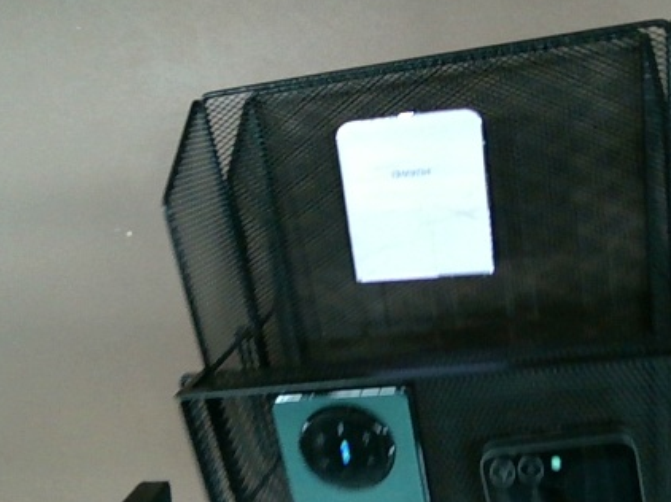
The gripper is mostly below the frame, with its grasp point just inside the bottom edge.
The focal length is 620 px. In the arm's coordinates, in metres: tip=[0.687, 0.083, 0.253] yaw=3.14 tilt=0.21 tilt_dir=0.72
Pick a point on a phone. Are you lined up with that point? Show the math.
Phone: at (350, 448)
Spot straight below the gripper: (438, 271)
Error right in the picture ≈ -0.032 m
Error up in the picture ≈ -0.059 m
Picture right, in the arm's axes = (cos(yaw), sin(yaw)) = (cos(3.14), sin(3.14)) = (-1.000, 0.002)
Picture up, in the arm's axes = (-sin(yaw), cos(yaw)) = (-0.002, -1.000)
Move = error right * picture right + error up * picture up = -0.032 * (-1.000, 0.002) + (-0.059) * (-0.002, -1.000) = (0.032, 0.059) m
Target = tip + move = (0.687, 0.083) + (0.032, 0.059) = (0.719, 0.142) m
Distance to move = sqrt(0.032^2 + 0.059^2) = 0.067 m
Lined up (within 0.02 m)? 0.067 >= 0.02, so no
